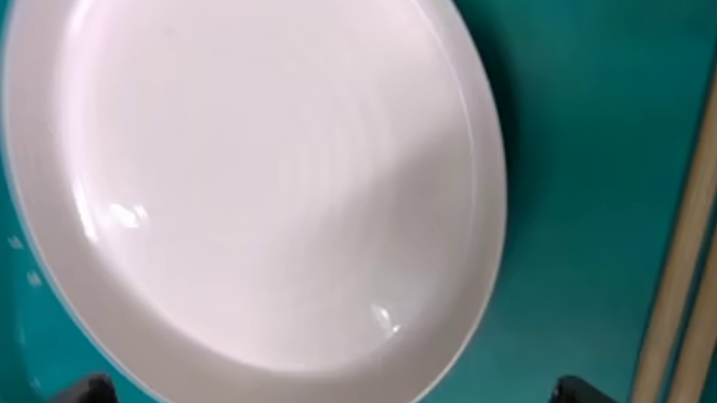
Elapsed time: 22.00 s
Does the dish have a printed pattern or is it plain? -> Plain, glossy white
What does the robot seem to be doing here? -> The gripper seems to be over an empty white dish, but the exact task isn't clear.
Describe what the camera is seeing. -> A glossy white oval dish sits on a teal surface, with two light wooden rods at the right and dark gripper tips at the bottom edge.
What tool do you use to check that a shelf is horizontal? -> A spirit level
What's the camera's distance to the plate located at (247, 124) in centimeters? Answer in JSON. -> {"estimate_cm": 20.2}
If I'm looking through this camera, how far away is the spot at pixel (646, 107) in centimeters? Answer in JSON. -> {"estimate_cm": 15.8}
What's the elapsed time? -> The elapsed time is 22.00 s.
How far away from the viewer does the spot at pixel (43, 74) sit in centimeters? Answer in JSON. -> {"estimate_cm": 23.0}
does the camera sit more than 11 cm from the spot at pixel (359, 359)
Answer in JSON. -> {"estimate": true}
